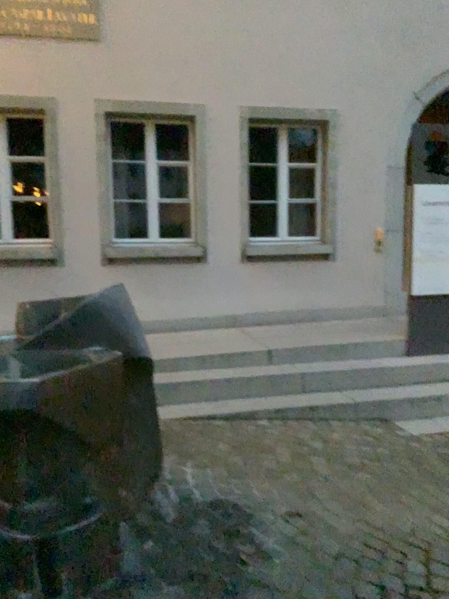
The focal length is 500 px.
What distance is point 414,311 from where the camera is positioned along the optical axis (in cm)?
444

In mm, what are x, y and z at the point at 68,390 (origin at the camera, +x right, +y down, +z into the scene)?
(-535, 336, 1719)

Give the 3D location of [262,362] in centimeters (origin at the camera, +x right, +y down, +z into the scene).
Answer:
(32, 58, 419)

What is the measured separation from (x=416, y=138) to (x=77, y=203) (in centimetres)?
324

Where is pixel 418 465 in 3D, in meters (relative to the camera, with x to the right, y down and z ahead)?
(1.19, 1.05, 3.04)

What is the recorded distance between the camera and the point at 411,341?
4.46 m

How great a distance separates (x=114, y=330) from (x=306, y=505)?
1.31m

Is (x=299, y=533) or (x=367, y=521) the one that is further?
(x=367, y=521)

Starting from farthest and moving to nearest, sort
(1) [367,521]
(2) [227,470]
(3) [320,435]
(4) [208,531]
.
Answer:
(3) [320,435], (2) [227,470], (1) [367,521], (4) [208,531]

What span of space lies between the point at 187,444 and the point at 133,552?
109cm

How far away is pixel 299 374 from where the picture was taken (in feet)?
13.5

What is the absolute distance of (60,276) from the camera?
195 inches

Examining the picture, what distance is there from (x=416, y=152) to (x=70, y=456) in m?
3.86

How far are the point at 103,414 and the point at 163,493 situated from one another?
0.76 metres

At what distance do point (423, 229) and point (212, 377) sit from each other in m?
2.22

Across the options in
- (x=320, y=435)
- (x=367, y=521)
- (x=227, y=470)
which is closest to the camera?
(x=367, y=521)

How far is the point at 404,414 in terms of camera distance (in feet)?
12.4

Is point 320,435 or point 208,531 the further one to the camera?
point 320,435

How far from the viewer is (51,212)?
4.99 metres

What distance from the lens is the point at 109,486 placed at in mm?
2082

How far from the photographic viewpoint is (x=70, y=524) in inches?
74.0

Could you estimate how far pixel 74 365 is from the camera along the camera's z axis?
1.90m

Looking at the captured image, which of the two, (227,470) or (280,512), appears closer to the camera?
(280,512)
